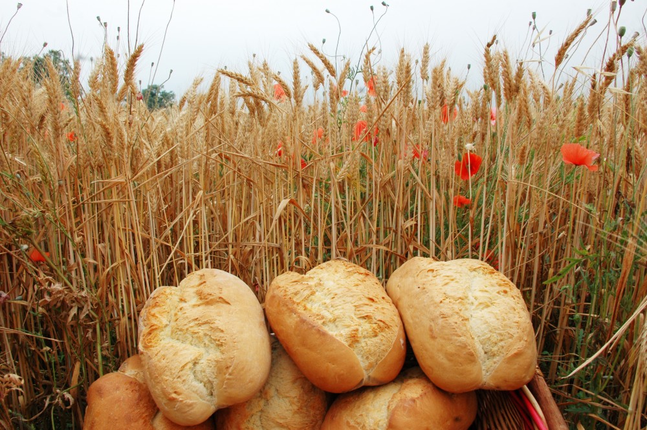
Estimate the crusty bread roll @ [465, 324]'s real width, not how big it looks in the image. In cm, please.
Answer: 9.0 cm
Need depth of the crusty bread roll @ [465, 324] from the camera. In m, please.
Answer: 0.437 m
